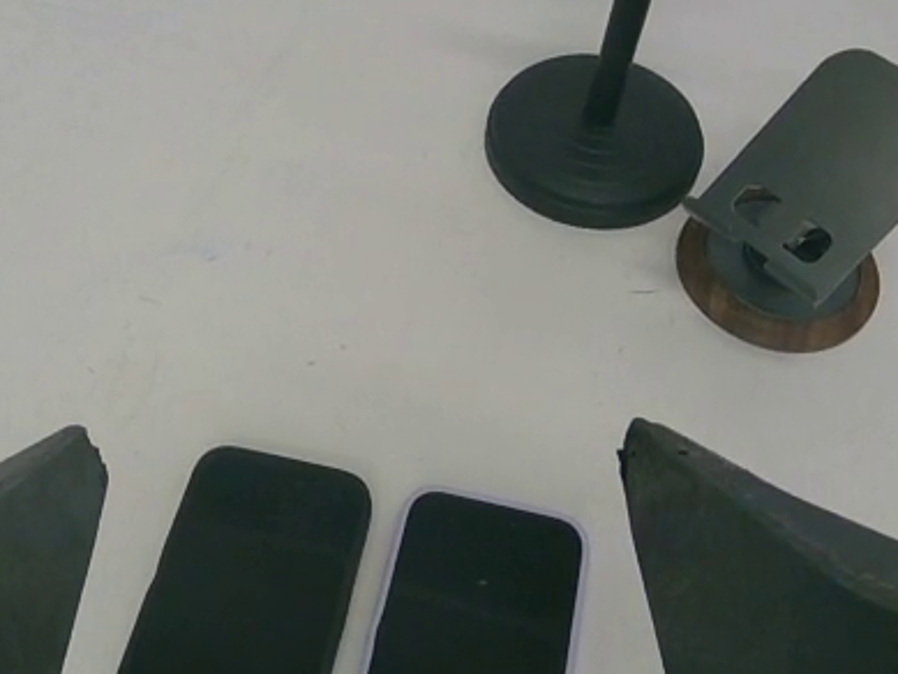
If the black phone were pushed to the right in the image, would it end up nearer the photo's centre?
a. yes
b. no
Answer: a
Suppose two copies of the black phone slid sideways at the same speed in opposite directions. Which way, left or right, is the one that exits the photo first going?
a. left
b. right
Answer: a
